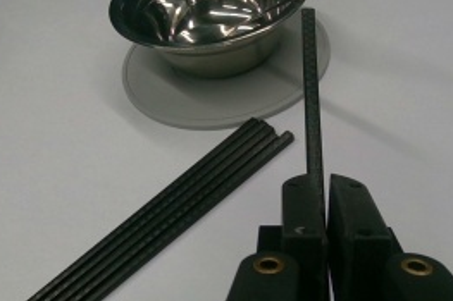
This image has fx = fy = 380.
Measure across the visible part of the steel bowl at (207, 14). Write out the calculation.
Physical span ≈ 10.9 cm
Opposite edges: (112, 24), (283, 24)
Apparent span = 283 - 112 = 171 px
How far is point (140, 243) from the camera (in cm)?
19.6
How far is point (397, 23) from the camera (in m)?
0.302
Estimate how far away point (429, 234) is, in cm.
19.1
